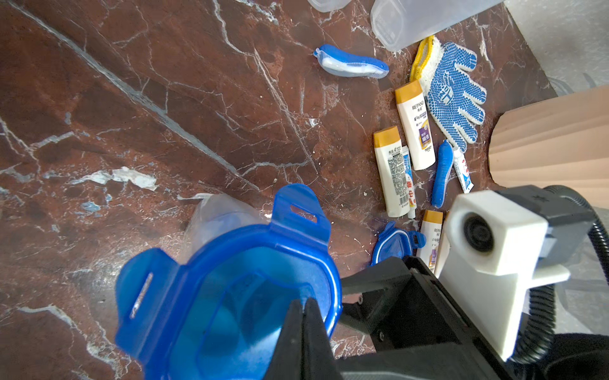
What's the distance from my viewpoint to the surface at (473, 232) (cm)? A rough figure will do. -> 11
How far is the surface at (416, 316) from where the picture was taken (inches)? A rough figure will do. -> 6
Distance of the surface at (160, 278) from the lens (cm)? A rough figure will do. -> 8
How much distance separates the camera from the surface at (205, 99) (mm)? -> 200
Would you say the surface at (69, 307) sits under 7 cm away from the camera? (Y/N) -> N.
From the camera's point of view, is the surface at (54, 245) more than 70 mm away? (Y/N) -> Y.
